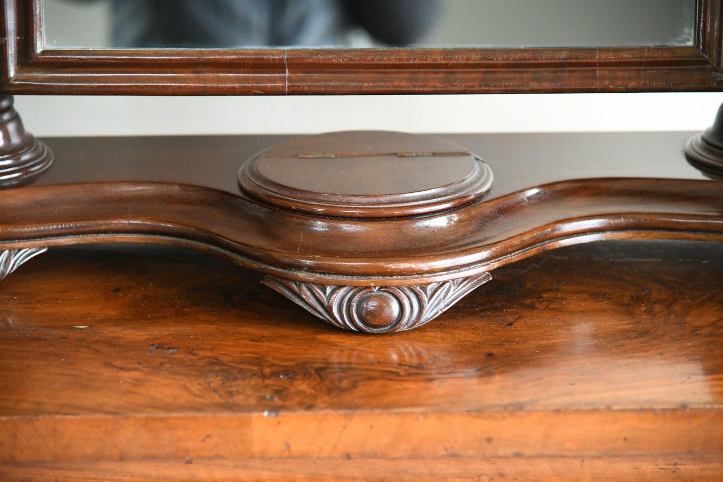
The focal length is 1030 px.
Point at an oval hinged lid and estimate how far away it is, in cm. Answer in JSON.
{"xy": [364, 174], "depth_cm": 76.5}
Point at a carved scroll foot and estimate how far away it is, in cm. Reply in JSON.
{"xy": [376, 301], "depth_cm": 73.0}
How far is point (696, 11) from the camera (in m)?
0.810
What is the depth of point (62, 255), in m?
0.888
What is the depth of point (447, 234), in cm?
74.0
